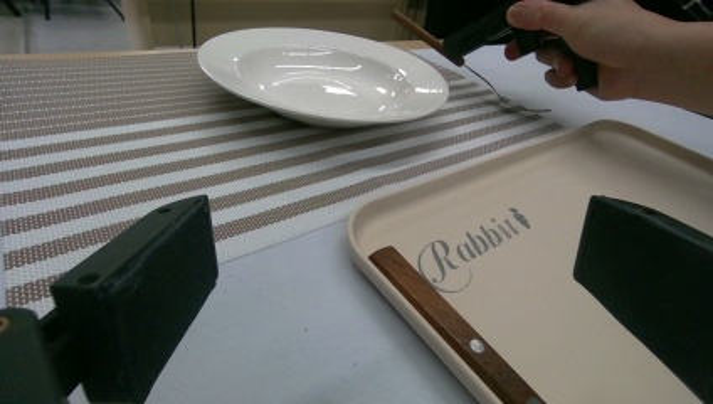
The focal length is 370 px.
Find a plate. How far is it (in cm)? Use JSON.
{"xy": [337, 79], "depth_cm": 36.7}
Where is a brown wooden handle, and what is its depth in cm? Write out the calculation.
Location: (468, 344)
Opposite edges: (445, 340), (465, 321)
Size in the image = √((465 - 445)² + (340 - 321)²) = 28 px
Actual size ≈ 1.2 cm
Distance = focal length · actual size / size in the image = 370 · 1.2 / 28 = 15.9 cm
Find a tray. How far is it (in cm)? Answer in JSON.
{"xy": [508, 204], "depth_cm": 25.0}
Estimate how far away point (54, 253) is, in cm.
16.3
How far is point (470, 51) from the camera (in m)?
0.385
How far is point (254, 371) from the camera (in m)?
0.138
